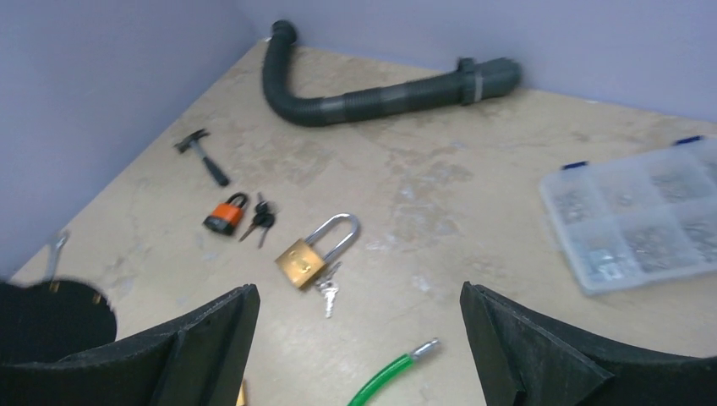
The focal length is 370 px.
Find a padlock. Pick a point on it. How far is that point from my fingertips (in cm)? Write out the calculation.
Where the fingertips would meet: pixel (359, 298), depth ≈ 14.6 cm
Padlock: pixel (302, 264), depth ≈ 46.1 cm
Forward = object depth − fingertip depth = 46.1 − 14.6 = 31.5 cm
Right of the fingertips ≈ -7.6 cm
Down from the fingertips ≈ 3.5 cm
Straight-line distance = √(forward² + right² + down²) = √(31.5² + (-7.6)² + 3.5²) = 32.6 cm
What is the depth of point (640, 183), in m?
0.383
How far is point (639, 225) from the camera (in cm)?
36.3
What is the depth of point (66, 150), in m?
0.638
